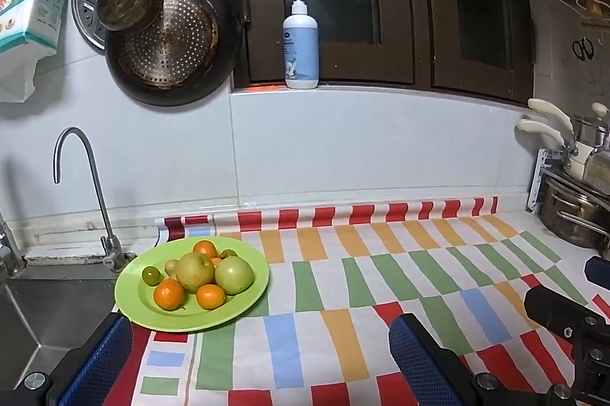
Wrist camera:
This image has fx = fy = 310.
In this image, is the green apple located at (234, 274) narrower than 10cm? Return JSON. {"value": true}
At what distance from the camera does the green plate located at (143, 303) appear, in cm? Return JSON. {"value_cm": 38.8}
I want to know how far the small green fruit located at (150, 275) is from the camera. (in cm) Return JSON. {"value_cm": 42.2}
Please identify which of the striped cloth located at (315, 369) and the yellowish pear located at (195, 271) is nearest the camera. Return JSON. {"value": "striped cloth"}
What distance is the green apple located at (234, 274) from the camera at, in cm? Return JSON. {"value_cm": 39.0}
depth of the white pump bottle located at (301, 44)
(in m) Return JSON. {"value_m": 0.454}
